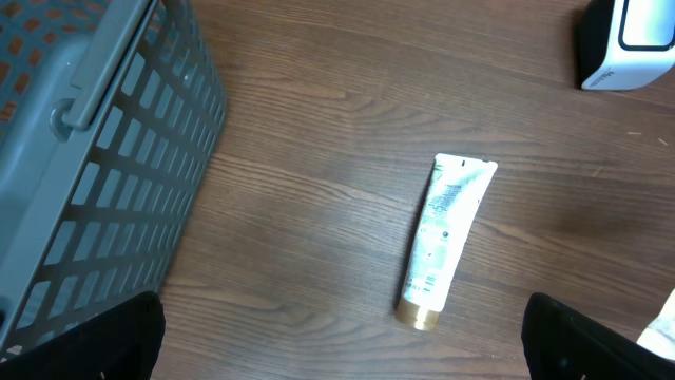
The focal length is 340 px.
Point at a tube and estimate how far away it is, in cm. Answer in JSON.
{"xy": [462, 174], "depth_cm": 42.4}
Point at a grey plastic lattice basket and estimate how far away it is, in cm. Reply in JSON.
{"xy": [113, 93], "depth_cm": 19.0}
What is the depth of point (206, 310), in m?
0.421
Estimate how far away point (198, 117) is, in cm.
34.8
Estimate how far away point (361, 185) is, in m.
0.444
